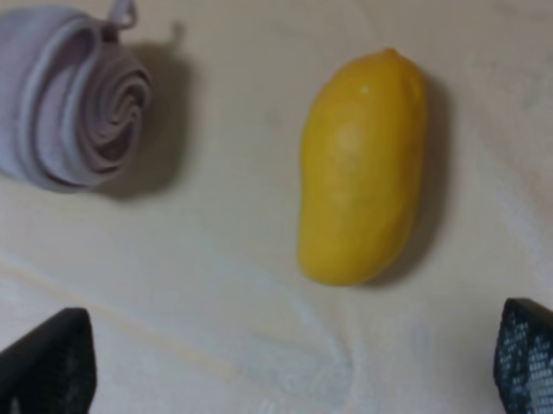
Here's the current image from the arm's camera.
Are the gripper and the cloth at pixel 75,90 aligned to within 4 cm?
no
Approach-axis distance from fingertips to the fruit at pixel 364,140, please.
Approximately 0.131 m.
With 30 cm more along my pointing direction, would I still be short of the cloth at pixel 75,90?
no
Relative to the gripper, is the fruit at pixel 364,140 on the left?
no
